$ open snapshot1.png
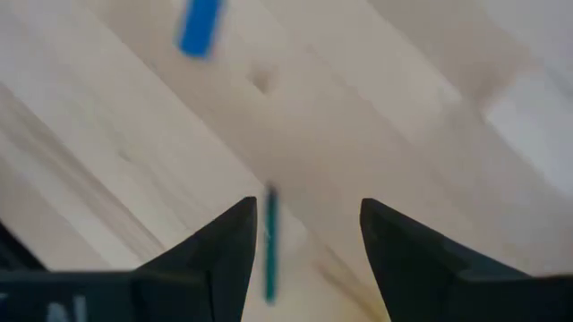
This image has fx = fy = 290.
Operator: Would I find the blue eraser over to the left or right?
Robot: Left.
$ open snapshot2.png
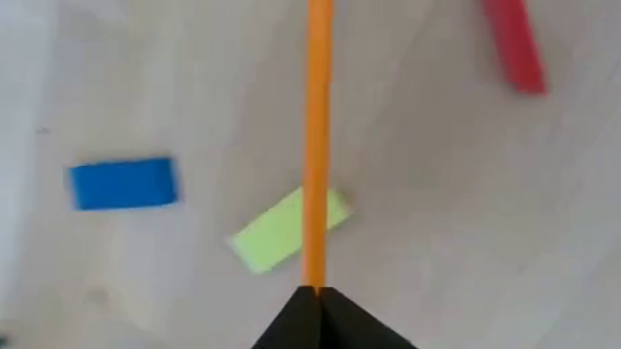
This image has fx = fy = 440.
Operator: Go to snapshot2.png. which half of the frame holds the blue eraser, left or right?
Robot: Left.
